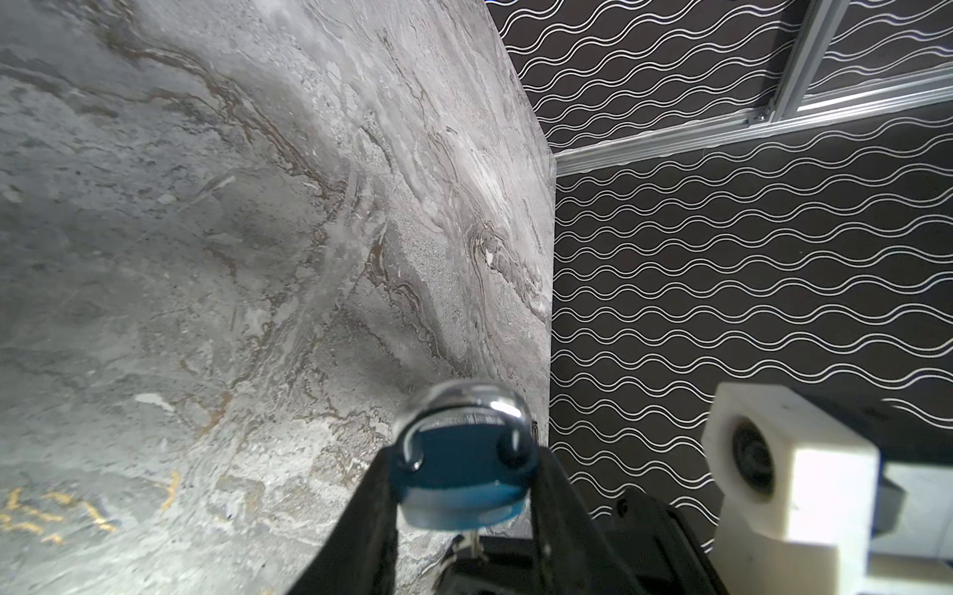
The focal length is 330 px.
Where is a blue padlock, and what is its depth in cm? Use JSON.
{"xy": [464, 459], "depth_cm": 8.4}
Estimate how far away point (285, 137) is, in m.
0.189
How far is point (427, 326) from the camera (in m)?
0.298
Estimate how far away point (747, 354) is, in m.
0.532
